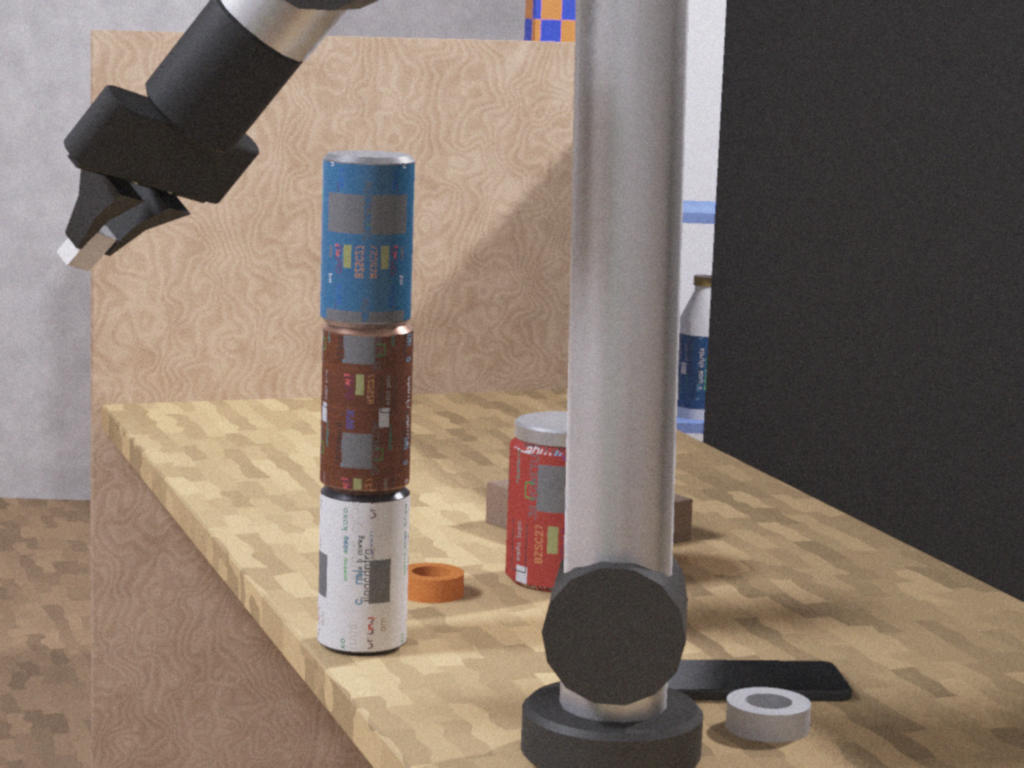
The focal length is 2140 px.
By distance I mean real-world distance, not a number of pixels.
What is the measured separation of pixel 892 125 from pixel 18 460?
303.4 centimetres

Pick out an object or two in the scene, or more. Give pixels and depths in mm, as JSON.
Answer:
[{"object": "block", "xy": [88, 250], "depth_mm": 1354}, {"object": "phone", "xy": [762, 675], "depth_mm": 1538}]

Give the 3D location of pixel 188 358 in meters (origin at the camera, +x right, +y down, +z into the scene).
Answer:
(-0.373, -0.029, 2.471)

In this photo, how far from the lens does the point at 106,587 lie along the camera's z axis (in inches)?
97.96

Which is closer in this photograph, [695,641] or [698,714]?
[698,714]

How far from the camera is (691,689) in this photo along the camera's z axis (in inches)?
59.16

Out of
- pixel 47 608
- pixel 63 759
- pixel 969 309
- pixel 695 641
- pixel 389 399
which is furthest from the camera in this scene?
pixel 47 608

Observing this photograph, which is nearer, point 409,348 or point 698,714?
point 698,714

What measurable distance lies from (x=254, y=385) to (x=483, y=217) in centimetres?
33.9

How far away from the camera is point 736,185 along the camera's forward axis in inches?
103.41

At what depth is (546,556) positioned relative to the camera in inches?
68.77

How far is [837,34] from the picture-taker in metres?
2.38

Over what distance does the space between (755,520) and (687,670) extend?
19.47 inches

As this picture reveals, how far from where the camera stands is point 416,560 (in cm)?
184.0

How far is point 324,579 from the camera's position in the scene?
5.165 ft

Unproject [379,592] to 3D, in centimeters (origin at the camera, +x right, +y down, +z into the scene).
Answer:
(-9.7, 15.2, 156.4)

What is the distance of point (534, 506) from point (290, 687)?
931 mm

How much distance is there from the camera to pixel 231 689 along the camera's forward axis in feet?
8.41
